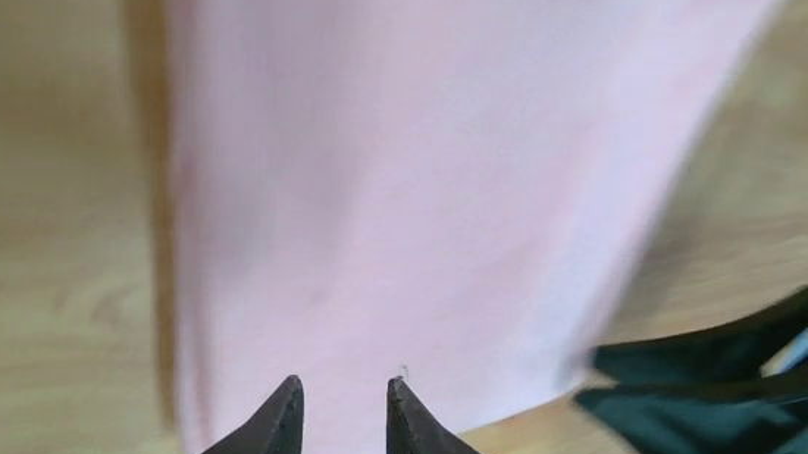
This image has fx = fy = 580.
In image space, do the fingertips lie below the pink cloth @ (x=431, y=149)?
yes
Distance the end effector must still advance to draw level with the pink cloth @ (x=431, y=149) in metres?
0.120 meters
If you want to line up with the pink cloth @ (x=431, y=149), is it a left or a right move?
right
